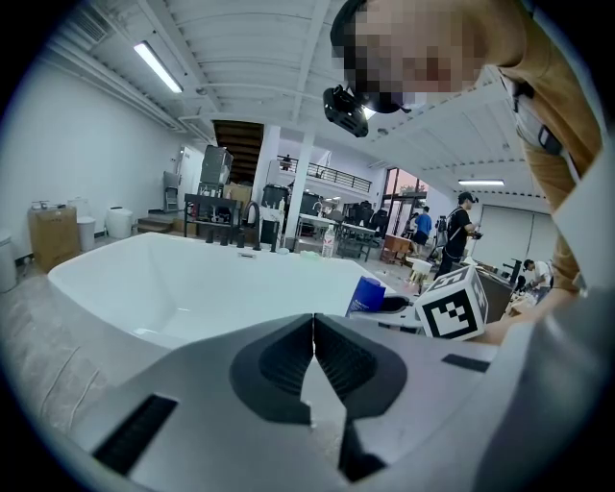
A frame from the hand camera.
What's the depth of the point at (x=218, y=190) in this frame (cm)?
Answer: About 255 cm
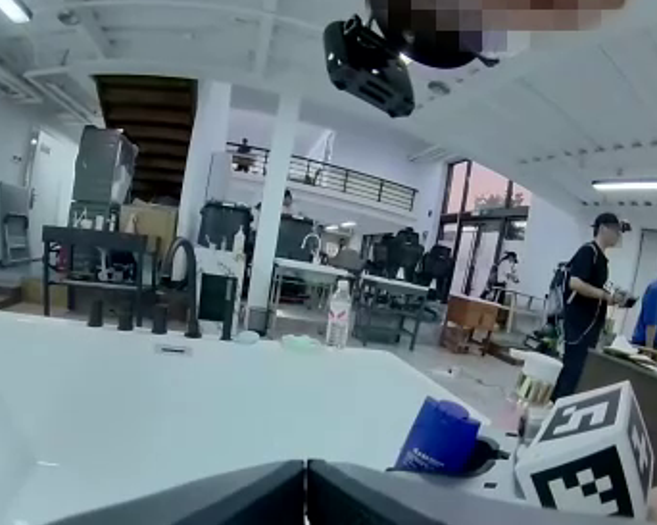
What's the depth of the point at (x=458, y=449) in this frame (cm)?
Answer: About 19 cm
